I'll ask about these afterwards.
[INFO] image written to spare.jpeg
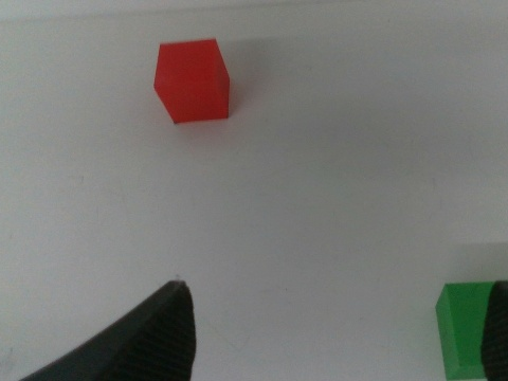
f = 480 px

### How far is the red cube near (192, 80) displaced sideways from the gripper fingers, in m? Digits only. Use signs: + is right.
-0.110

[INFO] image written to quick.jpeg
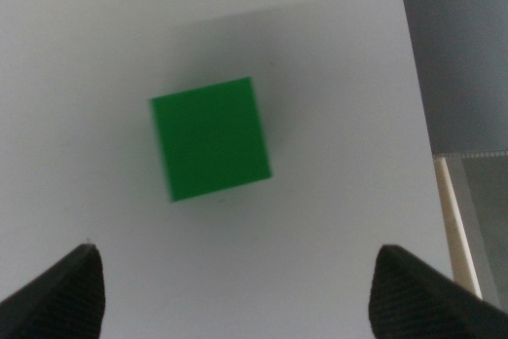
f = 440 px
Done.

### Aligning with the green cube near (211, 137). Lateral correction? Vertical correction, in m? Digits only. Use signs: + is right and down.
[-0.008, -0.011]

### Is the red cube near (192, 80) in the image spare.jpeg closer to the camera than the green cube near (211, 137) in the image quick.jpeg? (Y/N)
N

